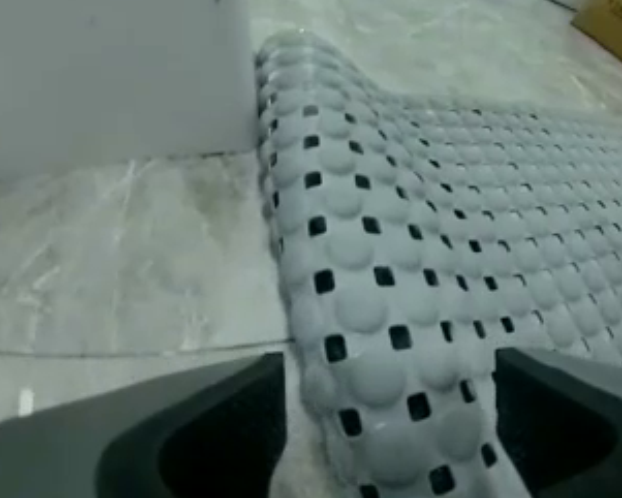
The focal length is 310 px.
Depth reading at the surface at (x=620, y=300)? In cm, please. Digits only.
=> 16.1
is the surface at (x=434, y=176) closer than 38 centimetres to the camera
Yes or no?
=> Yes.
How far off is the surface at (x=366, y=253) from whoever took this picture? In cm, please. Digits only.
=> 14.4
